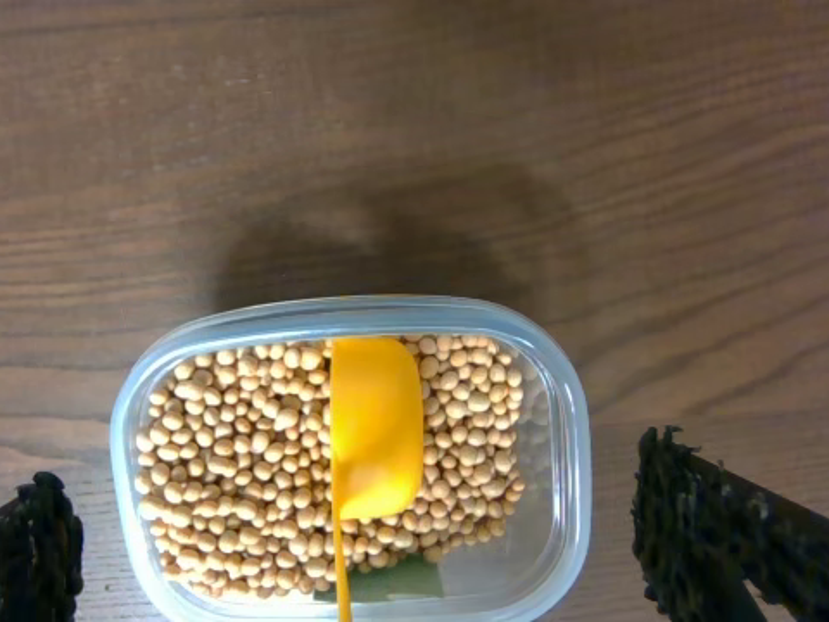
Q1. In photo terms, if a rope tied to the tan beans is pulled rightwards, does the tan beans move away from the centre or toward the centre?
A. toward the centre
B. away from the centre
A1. A

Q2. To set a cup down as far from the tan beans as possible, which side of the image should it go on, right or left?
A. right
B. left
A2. A

